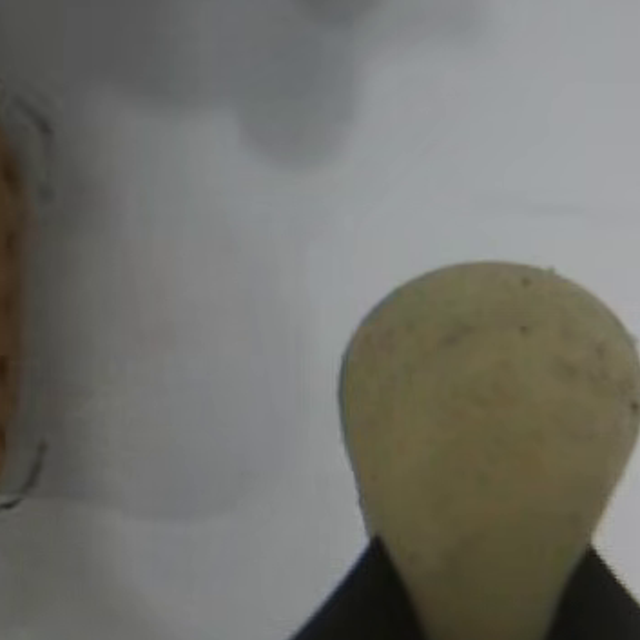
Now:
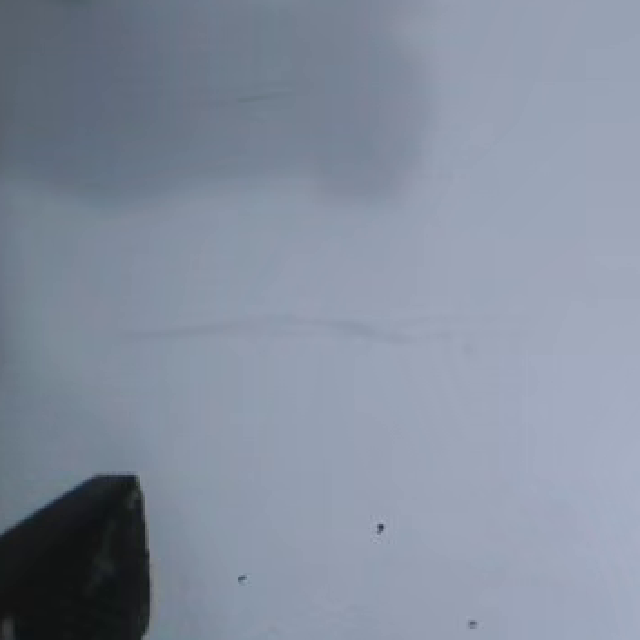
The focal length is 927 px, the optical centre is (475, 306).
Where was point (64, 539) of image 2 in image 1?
on the gripper
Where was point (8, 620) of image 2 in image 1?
on the gripper
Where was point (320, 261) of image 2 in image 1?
out of view
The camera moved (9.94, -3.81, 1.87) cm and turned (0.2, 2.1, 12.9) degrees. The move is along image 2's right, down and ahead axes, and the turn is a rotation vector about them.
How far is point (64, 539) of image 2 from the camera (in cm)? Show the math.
In image 1: it moves with the camera, so can't triangulate
Depth by eye ≈ 9.8 cm
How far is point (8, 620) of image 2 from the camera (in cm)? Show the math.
In image 1: it moves with the camera, so can't triangulate
Depth by eye ≈ 8.8 cm
